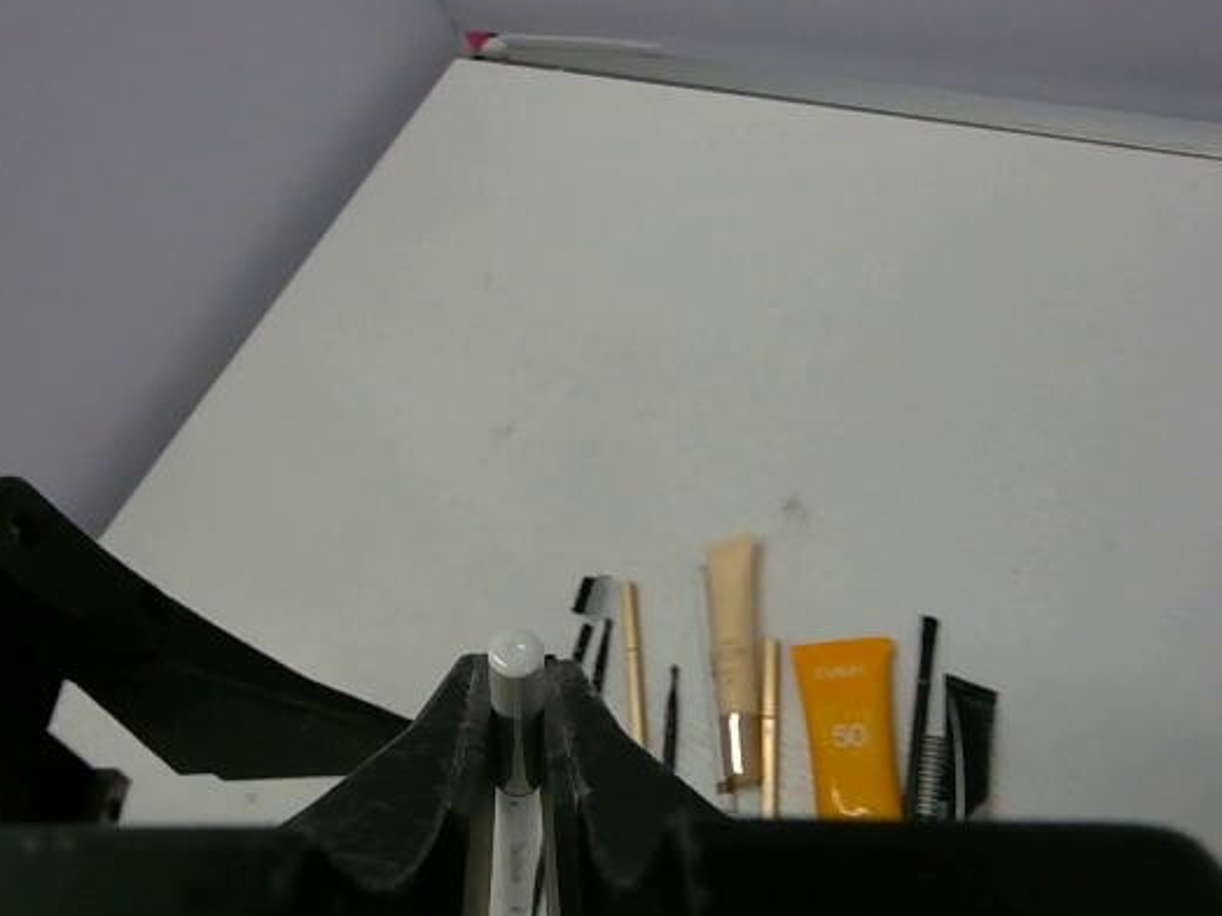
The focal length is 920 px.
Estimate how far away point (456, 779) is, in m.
0.09
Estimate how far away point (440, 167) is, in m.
0.73
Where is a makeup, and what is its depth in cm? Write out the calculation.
Location: (839, 674)
Endpoints: (808, 732), (890, 727)
Apparent span = sqrt((890 - 808)^2 + (732 - 727)^2) = 82 px
Actual span: about 3.4 cm
Depth = focal length * actual span / apparent span = 920 * 3.4 / 82 = 38.1 cm
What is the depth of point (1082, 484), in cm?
41.9
